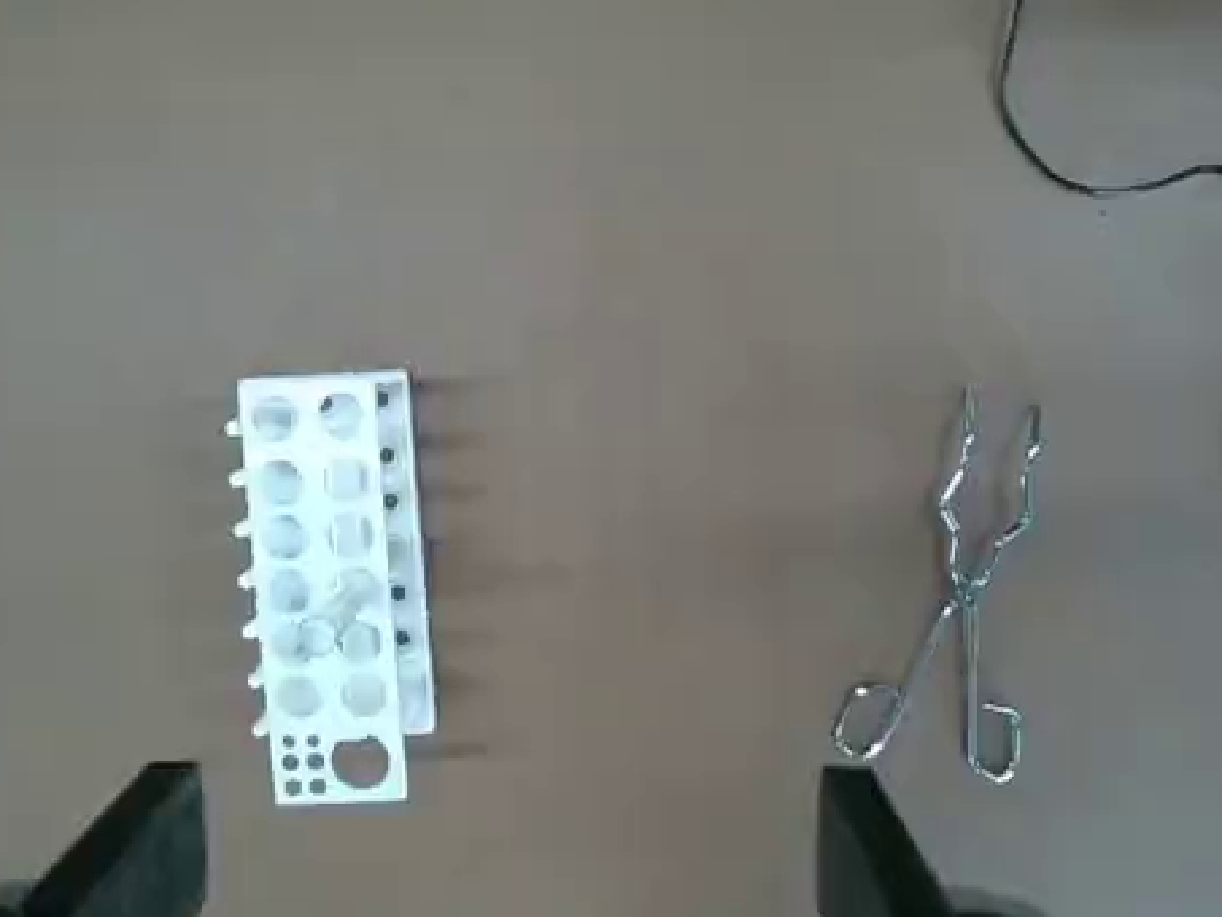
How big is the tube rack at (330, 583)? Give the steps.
True span: about 22.3 cm
Edge pixels: (318, 377), (348, 802)
Span in the image = sqrt((348 - 318)^2 + (802 - 377)^2) = 426 px
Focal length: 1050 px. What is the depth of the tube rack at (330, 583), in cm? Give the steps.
Depth = focal length * true span / span in the image = 1050 * 22.3 / 426 = 55.0 cm
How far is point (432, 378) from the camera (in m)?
0.616
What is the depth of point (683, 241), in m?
0.604
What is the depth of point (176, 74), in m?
0.600
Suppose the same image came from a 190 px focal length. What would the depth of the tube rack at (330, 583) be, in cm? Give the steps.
Depth = focal length * true span / span in the image = 190 * 22.3 / 426 = 9.9 cm
